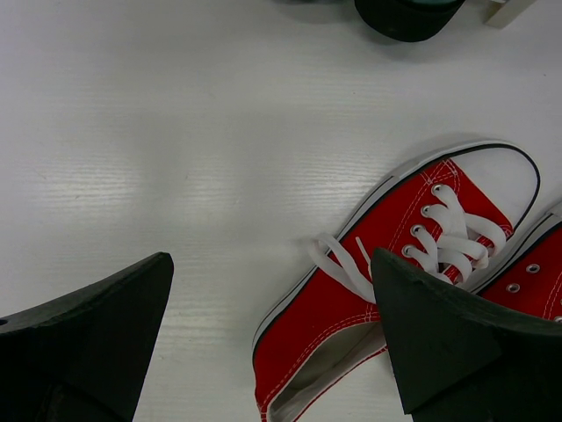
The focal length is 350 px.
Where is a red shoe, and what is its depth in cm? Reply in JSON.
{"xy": [322, 330], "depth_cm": 21.7}
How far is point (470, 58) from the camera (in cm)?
27.6
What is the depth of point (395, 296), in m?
0.118
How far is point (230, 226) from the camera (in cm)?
27.1
